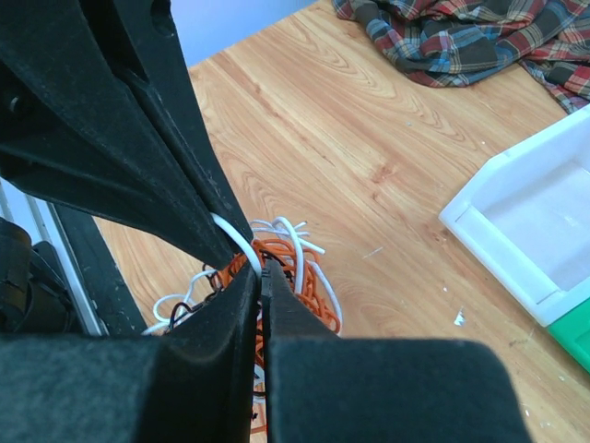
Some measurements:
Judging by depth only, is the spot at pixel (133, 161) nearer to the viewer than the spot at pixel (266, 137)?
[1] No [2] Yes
2
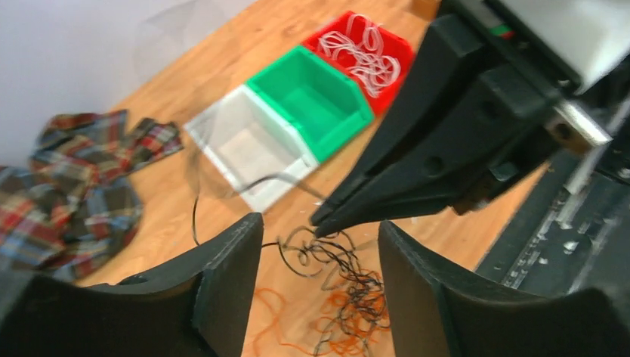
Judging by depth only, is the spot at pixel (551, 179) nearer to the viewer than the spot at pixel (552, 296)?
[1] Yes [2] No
2
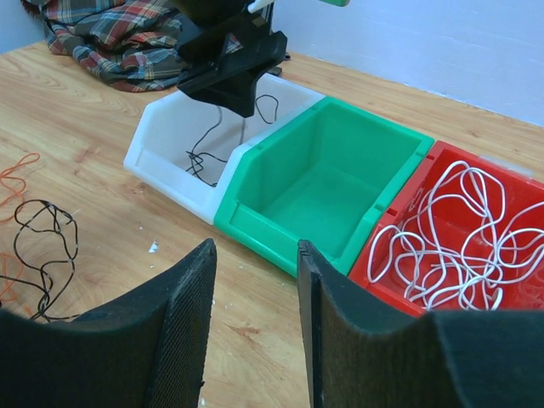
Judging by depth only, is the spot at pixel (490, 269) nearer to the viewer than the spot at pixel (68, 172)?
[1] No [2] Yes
2
